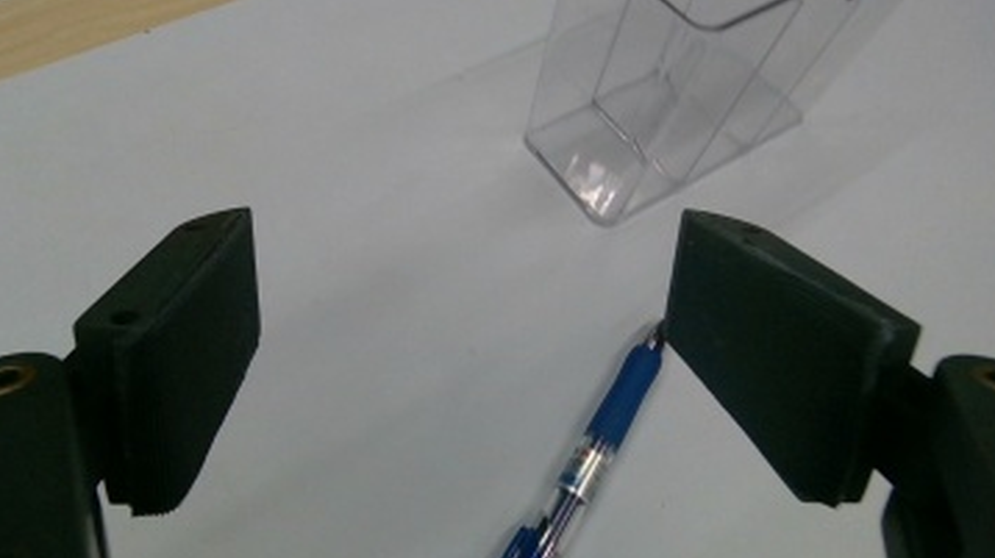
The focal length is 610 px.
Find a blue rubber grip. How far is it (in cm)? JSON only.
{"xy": [610, 423], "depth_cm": 20.3}
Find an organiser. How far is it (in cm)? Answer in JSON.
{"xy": [721, 4], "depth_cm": 23.2}
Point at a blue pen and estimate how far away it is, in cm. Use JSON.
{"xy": [537, 545], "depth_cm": 18.4}
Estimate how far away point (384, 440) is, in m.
0.21
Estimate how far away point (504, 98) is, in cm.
28.6
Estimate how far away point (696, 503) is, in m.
0.20
